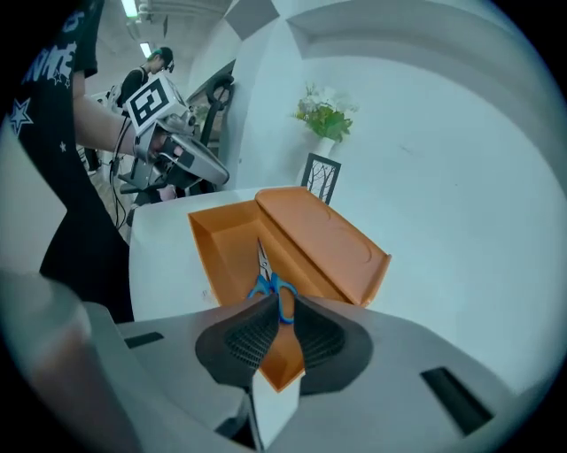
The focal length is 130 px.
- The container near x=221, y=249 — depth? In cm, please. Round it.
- Around 22 cm.
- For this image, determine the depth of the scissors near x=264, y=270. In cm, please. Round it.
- Around 21 cm.
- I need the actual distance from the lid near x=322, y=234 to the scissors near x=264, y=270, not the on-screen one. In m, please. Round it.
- Around 0.11 m.
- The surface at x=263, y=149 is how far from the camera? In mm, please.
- Around 685 mm.
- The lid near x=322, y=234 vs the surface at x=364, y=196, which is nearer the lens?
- The lid near x=322, y=234.
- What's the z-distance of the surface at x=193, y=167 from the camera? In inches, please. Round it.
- Around 5 in.
